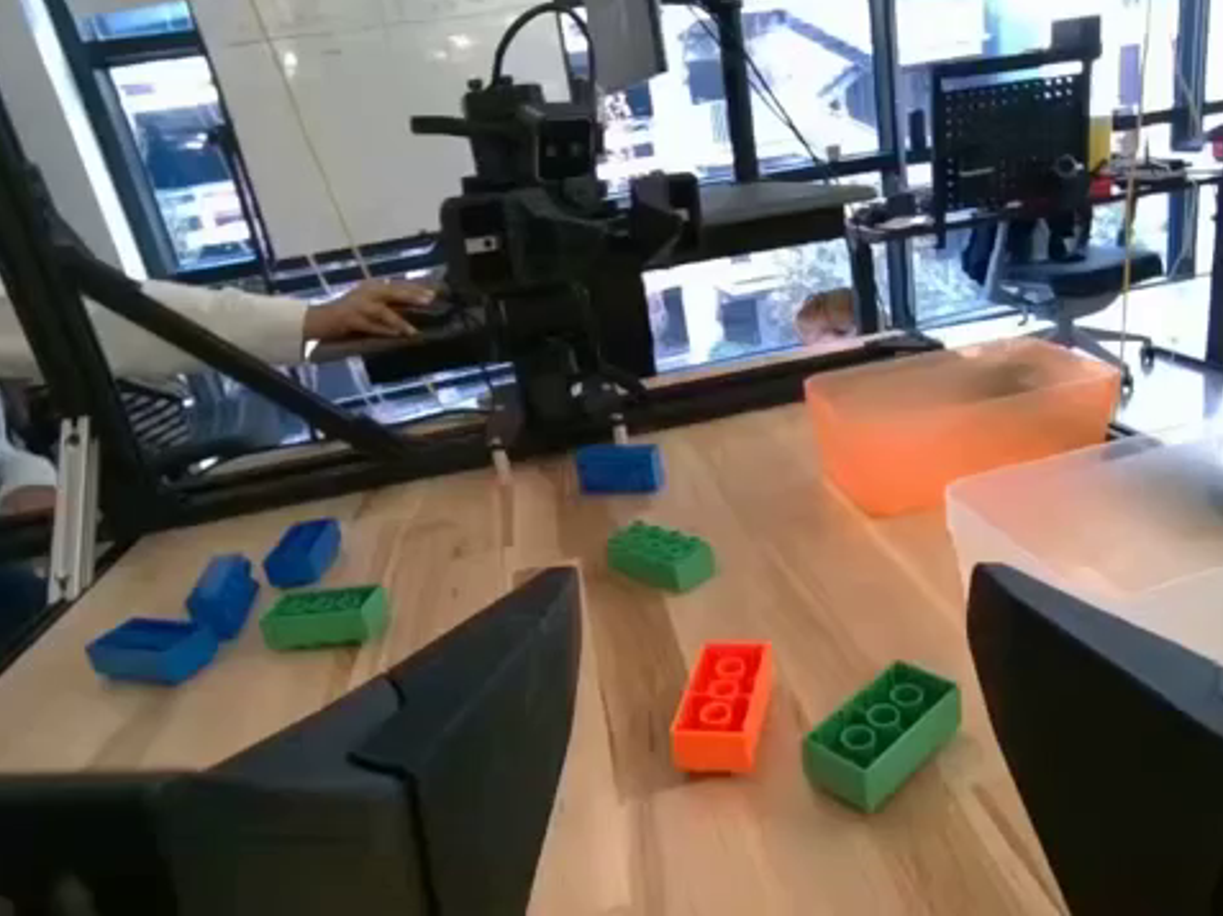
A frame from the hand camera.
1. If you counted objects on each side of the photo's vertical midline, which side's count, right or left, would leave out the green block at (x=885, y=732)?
Left.
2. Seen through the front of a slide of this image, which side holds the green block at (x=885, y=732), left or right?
Right.
